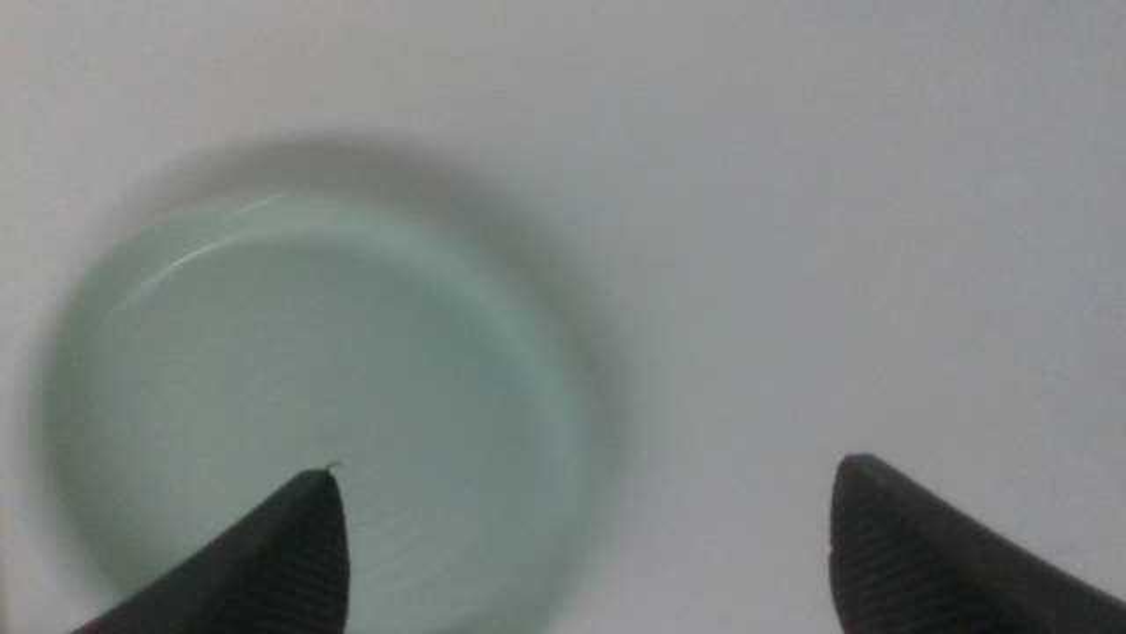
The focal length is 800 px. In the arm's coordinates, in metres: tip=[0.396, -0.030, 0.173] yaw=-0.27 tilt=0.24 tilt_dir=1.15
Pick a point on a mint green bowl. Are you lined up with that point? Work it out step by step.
Mint green bowl: at (299, 335)
Where the gripper would land: (560, 349)
Error right in the image ~ -0.089 m
Error up in the image ~ 0.007 m
Image right, in the arm's axes = (cos(yaw), sin(yaw)) = (cos(-0.27), sin(-0.27)) = (0.964, -0.267)
Image up, in the arm's axes = (-sin(yaw), cos(yaw)) = (0.267, 0.964)
Move = error right * image right + error up * image up = -0.089 * (0.964, -0.267) + 0.007 * (0.267, 0.964) = (-0.084, 0.031) m
Target = tip + move = (0.396, -0.030) + (-0.084, 0.031) = (0.312, 0.001) m
Length of the move = sqrt((-0.084)**2 + 0.031**2) = 0.090 m
Lined up (within 0.02 m)? 0.090 >= 0.02, so no
